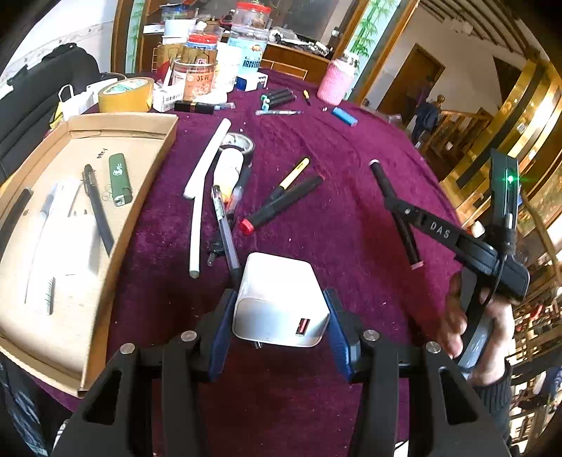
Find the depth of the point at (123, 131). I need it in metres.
0.22 metres from the camera.

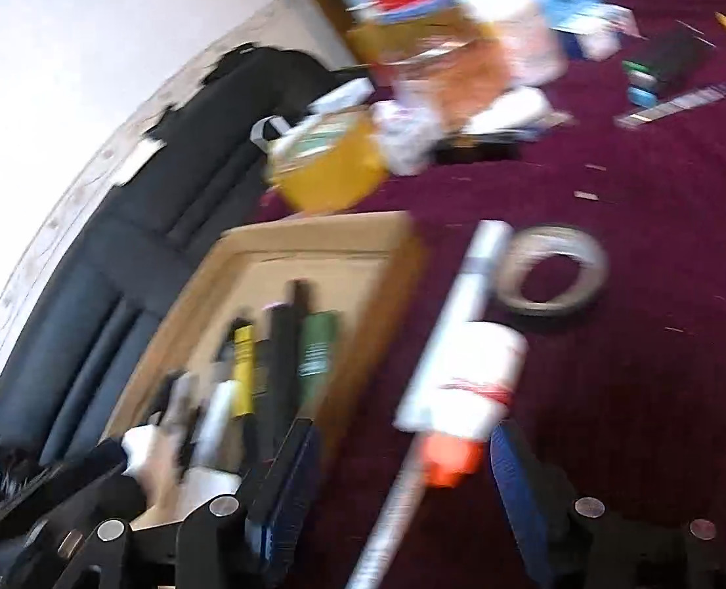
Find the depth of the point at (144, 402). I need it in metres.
0.30 metres from the camera.

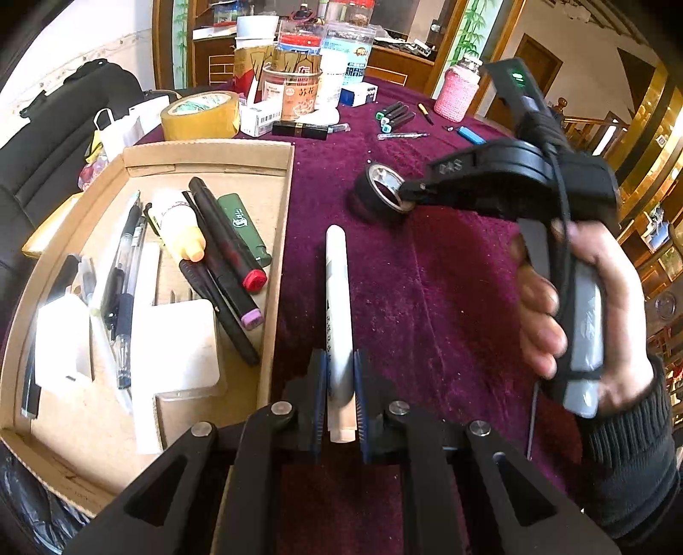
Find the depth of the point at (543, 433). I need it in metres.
0.15 metres from the camera.

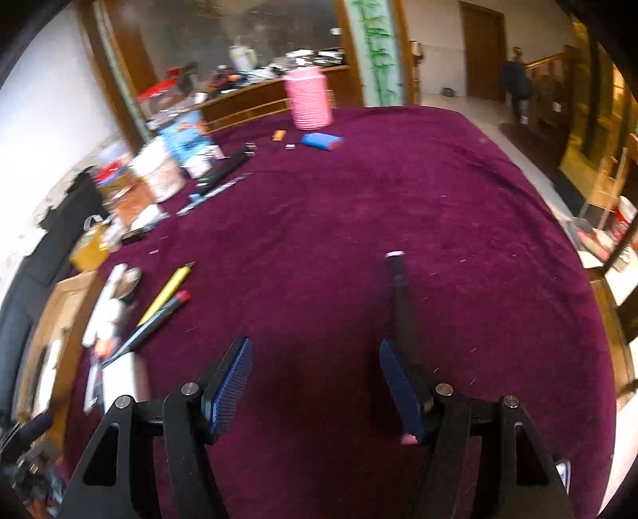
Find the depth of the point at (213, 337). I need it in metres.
0.20 metres from the camera.

